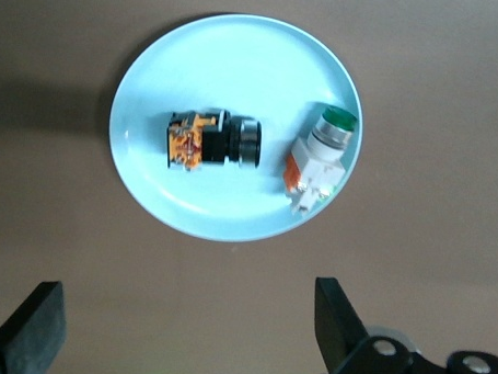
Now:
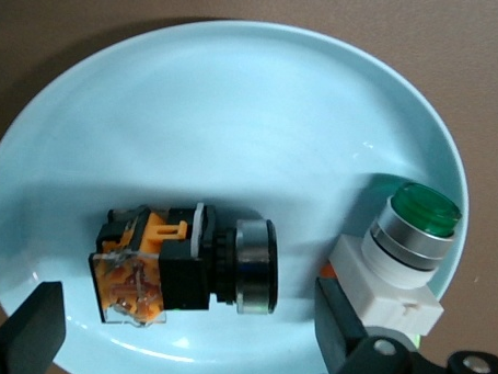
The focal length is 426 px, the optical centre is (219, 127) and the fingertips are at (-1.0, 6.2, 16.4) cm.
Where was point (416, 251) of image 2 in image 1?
[334, 138]
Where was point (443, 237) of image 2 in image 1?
[347, 130]
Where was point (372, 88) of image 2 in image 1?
[316, 55]
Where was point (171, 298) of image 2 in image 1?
[206, 153]
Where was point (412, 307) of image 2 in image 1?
[328, 168]
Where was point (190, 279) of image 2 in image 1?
[218, 143]
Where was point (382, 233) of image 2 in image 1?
[317, 131]
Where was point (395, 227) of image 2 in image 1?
[324, 127]
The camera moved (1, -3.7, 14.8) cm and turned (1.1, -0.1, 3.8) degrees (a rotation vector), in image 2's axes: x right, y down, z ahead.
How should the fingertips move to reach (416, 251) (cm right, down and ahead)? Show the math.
Match in image 1: (334, 138)
Lens distortion: small
Without the rotation = (334, 138) rotated by (-1.1, 0.1, -3.8) degrees = (336, 139)
Parallax in y = 139 − 251 = -112 px
Pixels from centre = 139 − 127 = 12 px
Depth = (focal length × move down − pixels from centre × move ahead) ÷ parallax = (426 × (-3.7) − 12 × 14.8) ÷ (-112) = (-1576.2 − 177.6) ÷ (-112) = -1753.8 ÷ (-112) = 15.7 cm
Right of the camera = (x − centre x) × depth ÷ focal length = (416 − 219) × 15.7 ÷ 426 = 7.3 cm
Down from the camera = (y − centre y) × depth ÷ focal length = (251 − 127) × 15.7 ÷ 426 = 4.6 cm
From the fingertips = (right, down, depth) − fingertips = (7.3, 4.6, 15.7) − (-1.0, 6.2, 16.4) = (8.3, -1.6, -0.7) cm
Between the fingers? no
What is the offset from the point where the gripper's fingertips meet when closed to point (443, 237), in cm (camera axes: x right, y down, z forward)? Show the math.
Match in image 1: (347, 130)
Lens distortion: small
Without the rotation = (347, 130) rotated by (-1.1, 0.1, -3.8) degrees = (348, 130)
Parallax in y = 130 − 237 = -107 px
Pixels from centre = 130 − 127 = 3 px
Depth = (focal length × move down − pixels from centre × move ahead) ÷ parallax = (426 × (-3.7) − 3 × 14.8) ÷ (-107) = (-1576.2 − 44.4) ÷ (-107) = -1620.6 ÷ (-107) = 15.1 cm
Right of the camera = (x − centre x) × depth ÷ focal length = (443 − 219) × 15.1 ÷ 426 = 7.9 cm
Down from the camera = (y − centre y) × depth ÷ focal length = (237 − 127) × 15.1 ÷ 426 = 3.9 cm
From the fingertips = (right, down, depth) − fingertips = (7.9, 3.9, 15.1) − (-1.0, 6.2, 16.4) = (8.9, -2.3, -1.3) cm
Between the fingers? no
